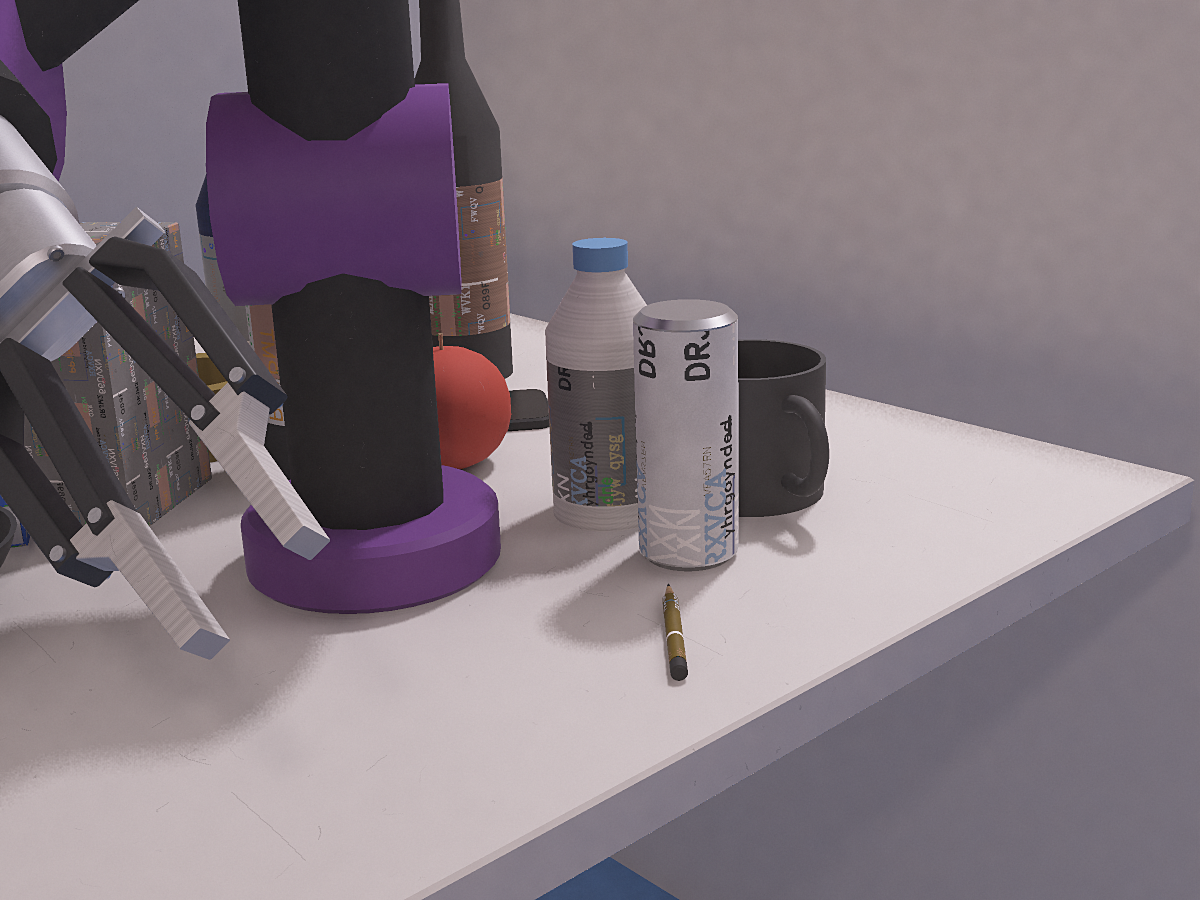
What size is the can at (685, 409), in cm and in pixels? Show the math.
Actual size ≈ 13.9 cm
Edges: (685, 299), (686, 570)
Apparent size = √((686 - 685)² + (570 - 299)²) = 271 px
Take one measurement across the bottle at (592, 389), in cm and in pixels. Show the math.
Actual size ≈ 16.2 cm
Edges: (587, 530), (599, 238)
Apparent size = √((599 - 587)² + (530 - 238)²) = 292 px
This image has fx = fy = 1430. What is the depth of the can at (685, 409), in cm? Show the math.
Depth = focal length · actual size / apparent size = 1430 · 13.9 / 271 = 73.3 cm
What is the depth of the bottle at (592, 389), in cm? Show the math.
Depth = focal length · actual size / apparent size = 1430 · 16.2 / 292 = 79.3 cm
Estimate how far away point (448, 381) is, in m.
0.87
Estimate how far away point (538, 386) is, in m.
1.08
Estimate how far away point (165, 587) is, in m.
0.39
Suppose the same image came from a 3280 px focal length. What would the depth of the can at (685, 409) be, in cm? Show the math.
Depth = focal length · actual size / apparent size = 3280 · 13.9 / 271 = 168.2 cm
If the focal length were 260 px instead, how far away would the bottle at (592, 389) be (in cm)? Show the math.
Depth = focal length · actual size / apparent size = 260 · 16.2 / 292 = 14.4 cm
